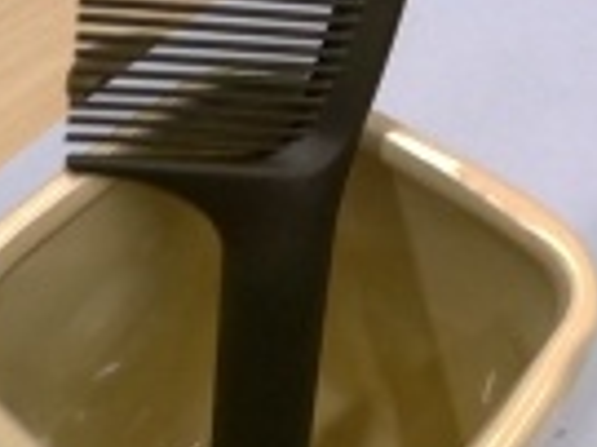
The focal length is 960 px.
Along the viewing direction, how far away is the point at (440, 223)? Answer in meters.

Around 0.162 m.

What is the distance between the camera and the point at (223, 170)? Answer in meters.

It's 0.154 m away.

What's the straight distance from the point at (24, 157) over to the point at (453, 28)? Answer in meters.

Looks like 0.153 m.

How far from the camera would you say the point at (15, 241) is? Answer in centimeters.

It's roughly 15.0 cm from the lens.

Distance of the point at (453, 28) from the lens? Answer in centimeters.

It's 34.0 cm away.

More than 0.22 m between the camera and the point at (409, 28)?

yes

